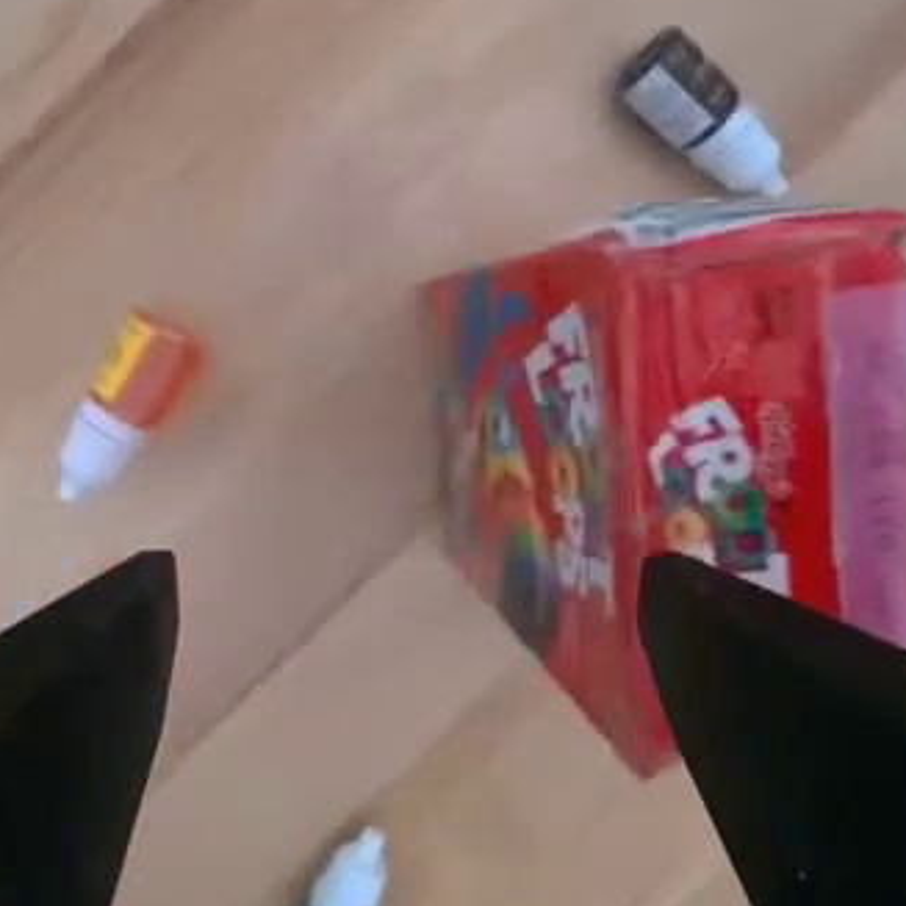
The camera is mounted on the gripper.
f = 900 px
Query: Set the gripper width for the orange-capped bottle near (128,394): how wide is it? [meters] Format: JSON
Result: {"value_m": 0.017}
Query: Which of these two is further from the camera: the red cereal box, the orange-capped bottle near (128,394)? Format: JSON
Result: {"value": "orange-capped bottle"}
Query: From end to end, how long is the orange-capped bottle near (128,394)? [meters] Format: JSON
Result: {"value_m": 0.049}
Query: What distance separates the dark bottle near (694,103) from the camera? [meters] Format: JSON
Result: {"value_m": 0.209}
